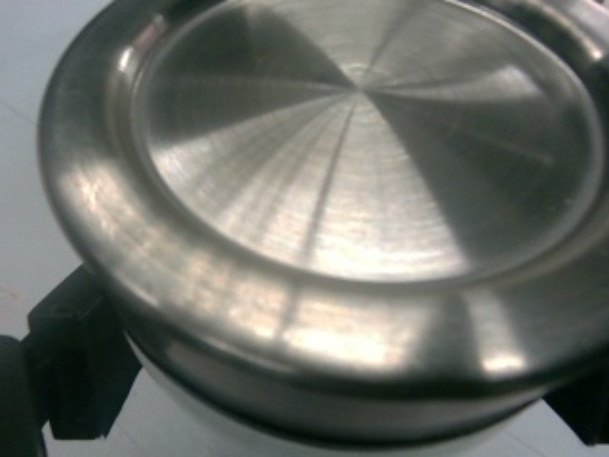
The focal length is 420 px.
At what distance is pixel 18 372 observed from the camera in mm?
63

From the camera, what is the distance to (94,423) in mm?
76

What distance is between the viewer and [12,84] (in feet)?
1.087

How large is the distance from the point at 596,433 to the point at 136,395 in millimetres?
163

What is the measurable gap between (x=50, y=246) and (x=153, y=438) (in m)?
0.128

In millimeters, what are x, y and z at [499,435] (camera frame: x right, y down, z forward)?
(77, 82, 167)

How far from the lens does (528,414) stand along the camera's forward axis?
173mm

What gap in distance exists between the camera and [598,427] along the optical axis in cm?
7.9

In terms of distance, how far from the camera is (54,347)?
72mm

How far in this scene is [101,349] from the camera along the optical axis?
0.077 metres

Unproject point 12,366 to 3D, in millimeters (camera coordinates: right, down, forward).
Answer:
(-48, 23, 65)

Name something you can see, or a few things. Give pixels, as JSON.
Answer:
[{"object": "steel lid", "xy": [356, 162]}]

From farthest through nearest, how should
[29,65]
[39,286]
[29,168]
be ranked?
1. [29,65]
2. [29,168]
3. [39,286]

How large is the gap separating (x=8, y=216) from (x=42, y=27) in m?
0.257

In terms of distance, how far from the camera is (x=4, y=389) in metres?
0.060

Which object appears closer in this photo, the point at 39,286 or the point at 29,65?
the point at 39,286
